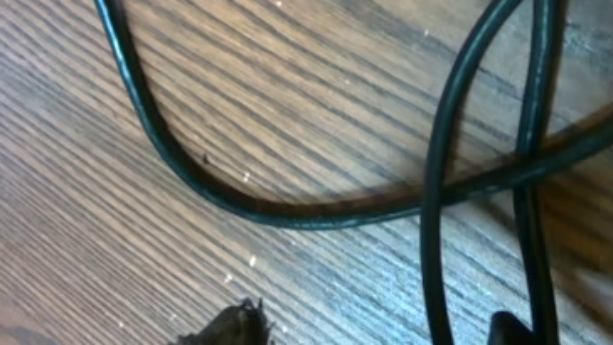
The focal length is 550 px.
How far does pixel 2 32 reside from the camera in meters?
0.173

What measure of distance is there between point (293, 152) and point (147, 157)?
0.048 meters

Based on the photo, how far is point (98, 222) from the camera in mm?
176

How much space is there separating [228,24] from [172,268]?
0.073 m

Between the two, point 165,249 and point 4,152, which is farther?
point 4,152

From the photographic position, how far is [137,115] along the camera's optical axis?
5.88 inches

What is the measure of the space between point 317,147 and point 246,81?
0.077 feet

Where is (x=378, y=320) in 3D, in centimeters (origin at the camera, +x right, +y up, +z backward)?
(1.7, -3.5, -13.2)

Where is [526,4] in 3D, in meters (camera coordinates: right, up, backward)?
(0.040, 0.031, -0.094)

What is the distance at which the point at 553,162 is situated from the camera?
9.7 cm

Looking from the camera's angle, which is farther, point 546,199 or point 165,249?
point 165,249

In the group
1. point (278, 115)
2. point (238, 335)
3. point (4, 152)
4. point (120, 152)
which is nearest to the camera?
point (238, 335)

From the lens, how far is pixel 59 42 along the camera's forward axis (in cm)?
16.2

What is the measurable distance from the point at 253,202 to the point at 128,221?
4.7 cm

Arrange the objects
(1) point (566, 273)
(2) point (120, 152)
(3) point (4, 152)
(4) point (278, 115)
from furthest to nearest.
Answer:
(3) point (4, 152), (2) point (120, 152), (4) point (278, 115), (1) point (566, 273)

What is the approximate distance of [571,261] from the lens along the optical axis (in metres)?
0.103

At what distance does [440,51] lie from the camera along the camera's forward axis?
0.344 ft

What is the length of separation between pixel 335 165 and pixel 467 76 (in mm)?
37

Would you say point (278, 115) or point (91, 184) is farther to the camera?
point (91, 184)

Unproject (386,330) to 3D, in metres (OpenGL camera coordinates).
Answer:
(0.019, -0.038, -0.132)

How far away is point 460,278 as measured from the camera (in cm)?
11.7

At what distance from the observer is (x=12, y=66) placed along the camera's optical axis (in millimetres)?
175
